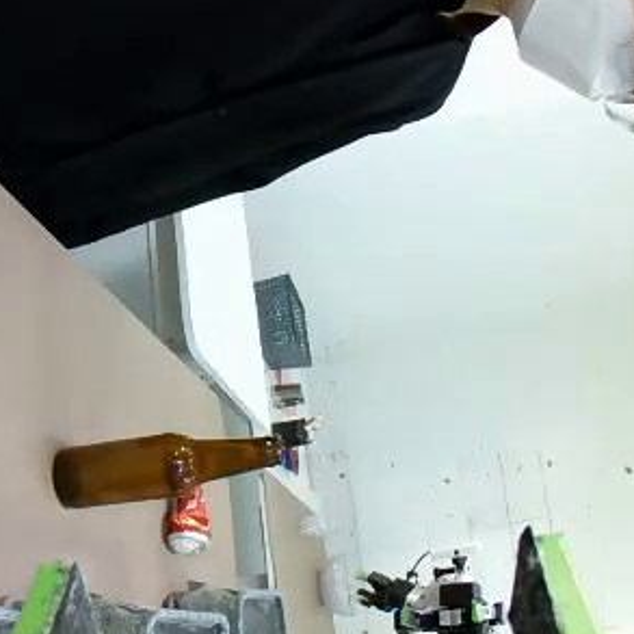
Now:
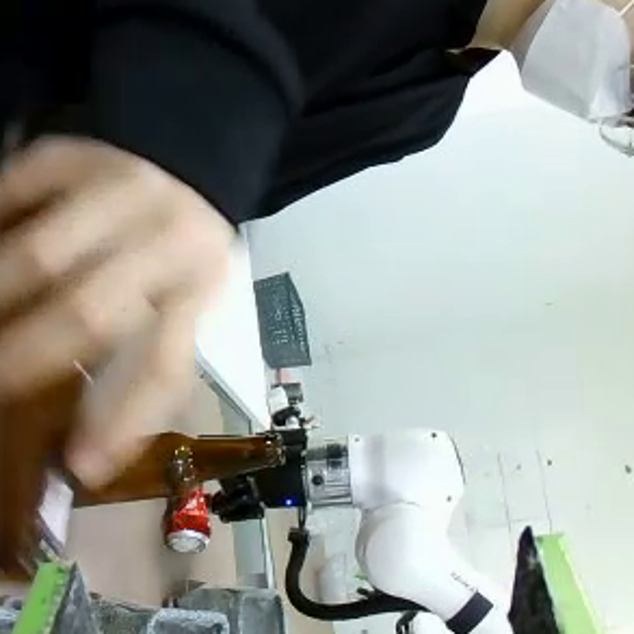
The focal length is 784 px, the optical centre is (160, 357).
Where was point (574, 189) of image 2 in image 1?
[574, 190]
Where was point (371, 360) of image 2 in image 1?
[371, 361]
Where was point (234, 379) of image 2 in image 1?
[234, 381]
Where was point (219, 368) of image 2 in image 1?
[219, 370]
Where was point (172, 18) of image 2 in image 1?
moved
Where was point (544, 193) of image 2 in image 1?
[543, 194]
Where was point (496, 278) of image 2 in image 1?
[496, 278]
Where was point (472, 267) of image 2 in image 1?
[472, 268]
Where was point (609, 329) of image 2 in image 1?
[609, 330]
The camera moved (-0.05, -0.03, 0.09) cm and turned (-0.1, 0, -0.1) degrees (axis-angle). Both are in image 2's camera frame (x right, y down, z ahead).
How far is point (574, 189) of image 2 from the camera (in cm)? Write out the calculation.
Same point in image 1: (574, 190)
Lens distortion: too large to triangulate
Depth by eye: about 275.0 cm
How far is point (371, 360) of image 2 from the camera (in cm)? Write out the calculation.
Same point in image 1: (371, 361)
Lens distortion: small
Corrected for the turn = (371, 361) rotated by (0.1, 0, 0.1) degrees = (371, 360)
Shift in x = 371 - 371 = 0 px, too small to triangulate
Depth by eye: about 386.0 cm
